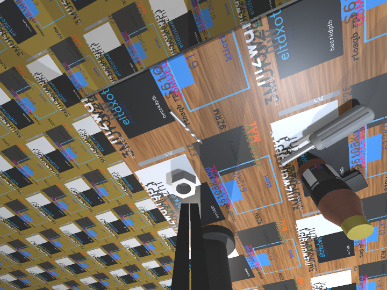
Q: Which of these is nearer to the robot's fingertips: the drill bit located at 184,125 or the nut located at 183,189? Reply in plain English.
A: The nearer one: the drill bit.
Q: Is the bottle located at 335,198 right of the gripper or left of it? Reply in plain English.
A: I'd say right.
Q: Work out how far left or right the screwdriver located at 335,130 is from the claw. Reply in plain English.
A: Roughly 200 mm to the right.
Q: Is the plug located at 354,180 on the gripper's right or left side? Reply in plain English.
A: Right, as far as I can tell.
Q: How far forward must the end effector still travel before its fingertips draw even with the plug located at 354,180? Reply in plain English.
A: About 180 mm.
